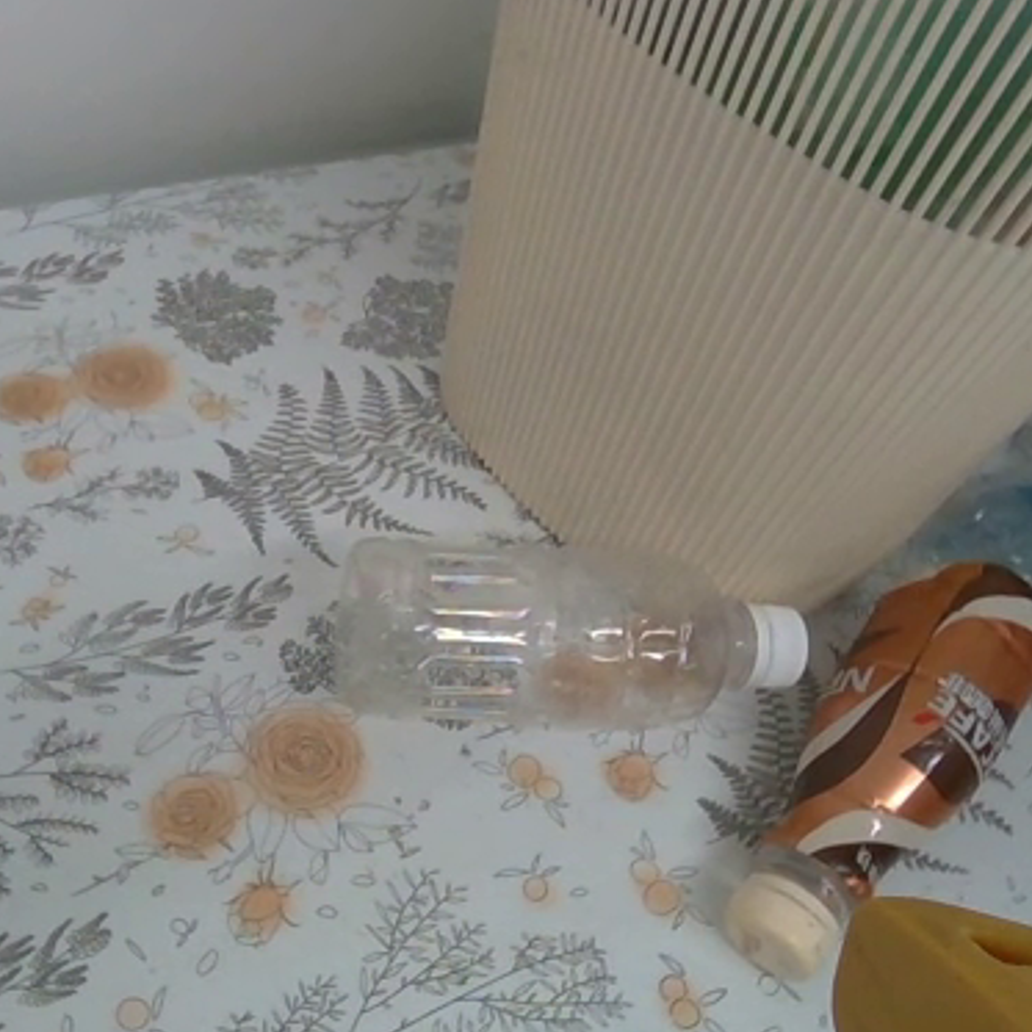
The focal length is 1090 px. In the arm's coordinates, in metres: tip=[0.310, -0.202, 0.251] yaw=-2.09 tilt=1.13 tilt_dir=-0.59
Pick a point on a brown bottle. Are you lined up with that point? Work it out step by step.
Brown bottle: at (906, 734)
Going straight down, the gripper lands: below the picture
Error right in the picture ≈ 0.201 m
Error up in the picture ≈ 0.145 m
Picture right, in the arm's axes = (cos(yaw), sin(yaw)) = (cos(-2.09), sin(-2.09)) = (-0.496, -0.868)
Picture up, in the arm's axes = (-sin(yaw), cos(yaw)) = (0.868, -0.496)
Move = error right × picture right + error up × picture up = 0.201 × (-0.496, -0.868) + 0.145 × (0.868, -0.496) = (0.026, -0.246) m
New position = tip + move = (0.310, -0.202) + (0.026, -0.246) = (0.336, -0.448) m
Length of the move = √(0.026² + (-0.246)²) = 0.247 m
Lined up (within 0.02 m)? 0.247 ≥ 0.02, so no
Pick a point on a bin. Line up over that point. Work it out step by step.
Bin: at (817, 250)
Going straight down, the gripper lands: below the picture
Error right in the picture ≈ 0.130 m
Error up in the picture ≈ 0.216 m
Picture right, in the arm's axes = (cos(yaw), sin(yaw)) = (cos(-2.09), sin(-2.09)) = (-0.496, -0.868)
Picture up, in the arm's axes = (-sin(yaw), cos(yaw)) = (0.868, -0.496)
Move = error right × picture right + error up × picture up = 0.130 × (-0.496, -0.868) + 0.216 × (0.868, -0.496) = (0.123, -0.220) m
New position = tip + move = (0.310, -0.202) + (0.123, -0.220) = (0.433, -0.422) m
Length of the move = √(0.123² + (-0.220)²) = 0.252 m
Lined up before moving (within 0.02 m)? 0.252 ≥ 0.02, so no
